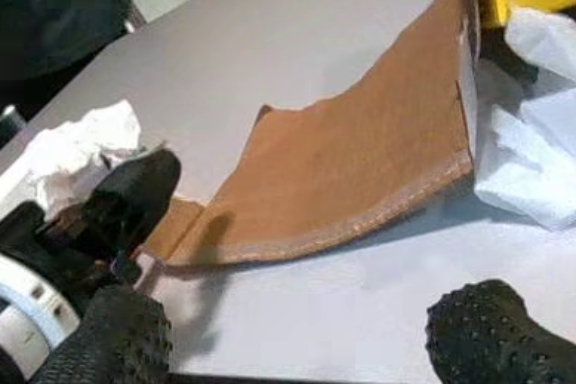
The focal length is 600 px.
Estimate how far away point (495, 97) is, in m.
0.212
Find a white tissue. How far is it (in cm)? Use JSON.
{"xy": [545, 154], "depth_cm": 19.7}
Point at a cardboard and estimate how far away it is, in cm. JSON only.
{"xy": [327, 172], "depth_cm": 28.4}
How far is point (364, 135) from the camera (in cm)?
27.6
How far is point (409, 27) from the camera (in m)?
0.295
